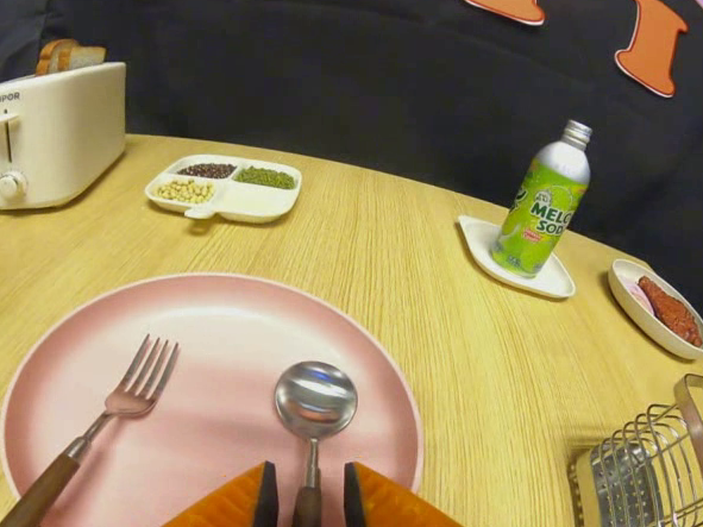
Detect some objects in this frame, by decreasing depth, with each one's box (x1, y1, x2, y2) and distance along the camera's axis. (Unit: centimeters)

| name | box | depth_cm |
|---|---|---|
| white divided dish | [457, 215, 576, 299] | 37.4 |
| white divided dish | [145, 155, 302, 222] | 36.7 |
| green soda bottle | [490, 120, 591, 277] | 28.8 |

